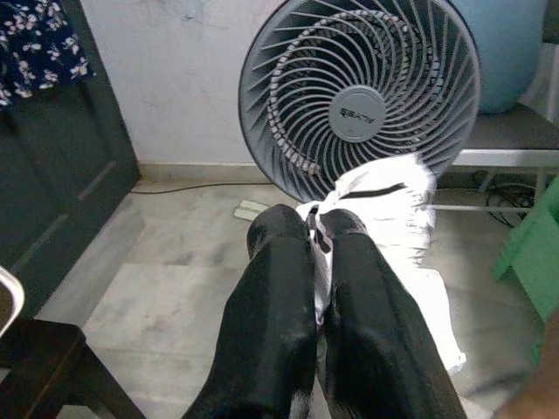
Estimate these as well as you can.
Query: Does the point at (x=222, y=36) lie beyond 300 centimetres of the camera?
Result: no
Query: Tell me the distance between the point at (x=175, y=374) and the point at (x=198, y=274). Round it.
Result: 29 centimetres
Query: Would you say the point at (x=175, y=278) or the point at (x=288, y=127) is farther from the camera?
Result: the point at (x=175, y=278)
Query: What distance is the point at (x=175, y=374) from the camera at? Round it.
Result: 84 centimetres
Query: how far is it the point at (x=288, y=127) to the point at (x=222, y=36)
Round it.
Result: 87 centimetres
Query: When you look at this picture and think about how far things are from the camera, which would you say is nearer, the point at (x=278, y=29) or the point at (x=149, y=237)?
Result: the point at (x=278, y=29)
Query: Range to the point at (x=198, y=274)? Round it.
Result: 106 centimetres
